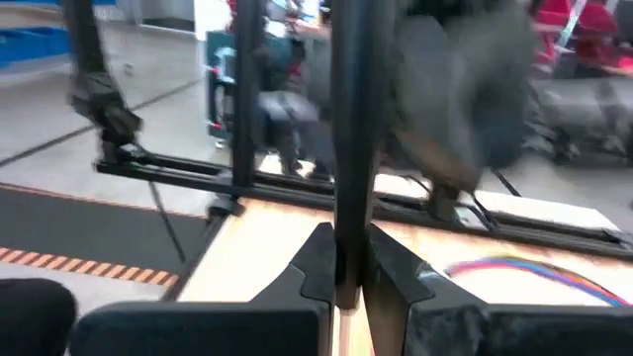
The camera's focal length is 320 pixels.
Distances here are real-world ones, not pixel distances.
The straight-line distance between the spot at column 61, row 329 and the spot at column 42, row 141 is 225 centimeters.
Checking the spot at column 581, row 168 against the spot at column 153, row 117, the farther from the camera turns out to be the spot at column 581, row 168.
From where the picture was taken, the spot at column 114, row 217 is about 162 centimeters away.
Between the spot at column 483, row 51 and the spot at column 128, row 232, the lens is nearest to the spot at column 483, row 51.
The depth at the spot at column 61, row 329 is 54 centimeters.
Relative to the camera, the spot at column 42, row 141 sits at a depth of 217 centimeters.
